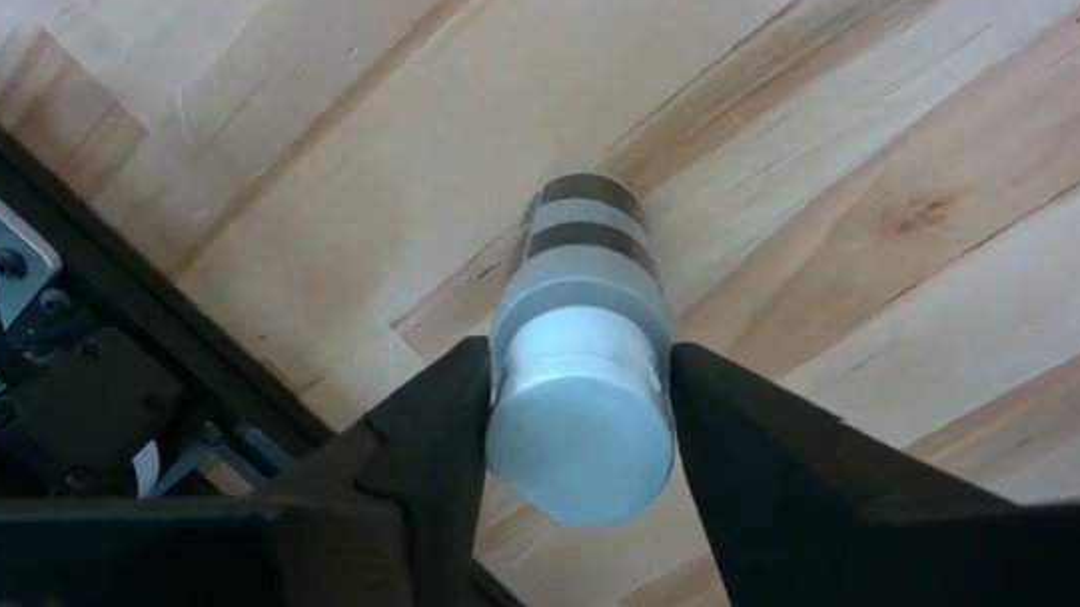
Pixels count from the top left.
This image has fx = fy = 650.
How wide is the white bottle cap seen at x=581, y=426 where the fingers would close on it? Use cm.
Around 2.4 centimeters.
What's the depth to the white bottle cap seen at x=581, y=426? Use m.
Around 0.088 meters.
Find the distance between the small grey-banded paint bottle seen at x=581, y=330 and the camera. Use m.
Around 0.095 meters.
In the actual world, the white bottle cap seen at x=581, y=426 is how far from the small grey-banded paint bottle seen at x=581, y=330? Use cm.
Around 1.4 centimeters.
